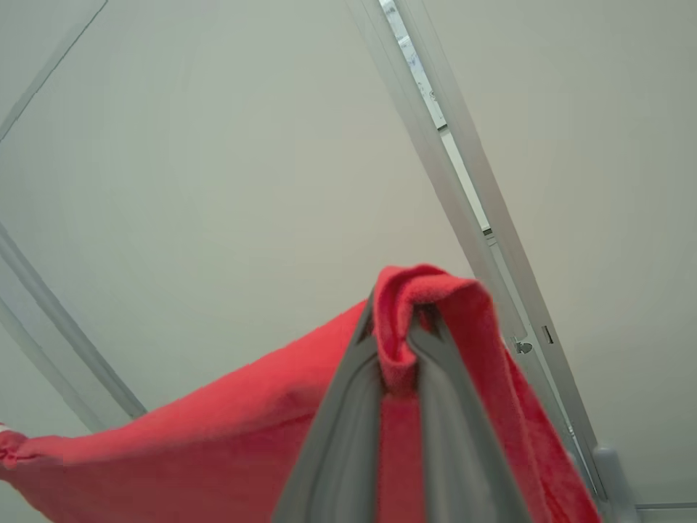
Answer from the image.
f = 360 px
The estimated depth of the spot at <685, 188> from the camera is 15.7 in.
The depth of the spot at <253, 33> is 21.6 in.
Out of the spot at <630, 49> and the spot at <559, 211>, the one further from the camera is the spot at <559, 211>.
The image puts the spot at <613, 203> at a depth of 17.4 in.
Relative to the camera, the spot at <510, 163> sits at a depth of 18.8 in.
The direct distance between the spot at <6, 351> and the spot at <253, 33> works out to 34.3 in.
